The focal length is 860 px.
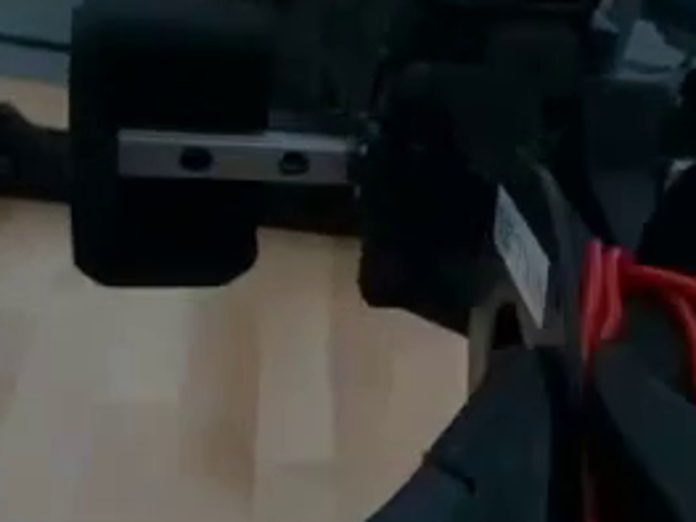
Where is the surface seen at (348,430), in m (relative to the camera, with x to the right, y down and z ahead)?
(0.002, 0.098, 0.508)

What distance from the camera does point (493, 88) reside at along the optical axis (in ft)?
0.57

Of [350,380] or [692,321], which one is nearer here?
[692,321]

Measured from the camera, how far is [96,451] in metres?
0.47

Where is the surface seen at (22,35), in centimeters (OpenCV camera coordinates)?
(-96.0, -67.8, 274.0)

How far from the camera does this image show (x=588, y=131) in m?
0.18

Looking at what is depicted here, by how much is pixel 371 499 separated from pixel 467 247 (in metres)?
0.31

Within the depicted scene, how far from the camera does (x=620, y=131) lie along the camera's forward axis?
0.18 m

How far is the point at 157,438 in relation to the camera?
483 mm

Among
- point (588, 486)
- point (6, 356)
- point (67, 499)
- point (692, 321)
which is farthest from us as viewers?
point (6, 356)

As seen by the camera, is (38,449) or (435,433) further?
(435,433)

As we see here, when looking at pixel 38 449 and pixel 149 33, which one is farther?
pixel 38 449

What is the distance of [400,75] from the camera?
17.3cm

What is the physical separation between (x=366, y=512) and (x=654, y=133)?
0.33m

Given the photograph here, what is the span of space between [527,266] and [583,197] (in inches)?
2.53

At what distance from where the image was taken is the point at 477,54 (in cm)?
19.7

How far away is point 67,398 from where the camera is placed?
1.631ft

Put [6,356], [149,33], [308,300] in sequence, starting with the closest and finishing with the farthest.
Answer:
[149,33] → [6,356] → [308,300]

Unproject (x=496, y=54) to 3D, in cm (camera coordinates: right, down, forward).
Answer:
(3.5, -4.8, 19.6)

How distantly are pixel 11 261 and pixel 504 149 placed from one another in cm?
47.7

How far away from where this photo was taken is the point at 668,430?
7.5cm

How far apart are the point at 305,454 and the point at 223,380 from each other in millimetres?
72

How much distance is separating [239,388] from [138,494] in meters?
0.09
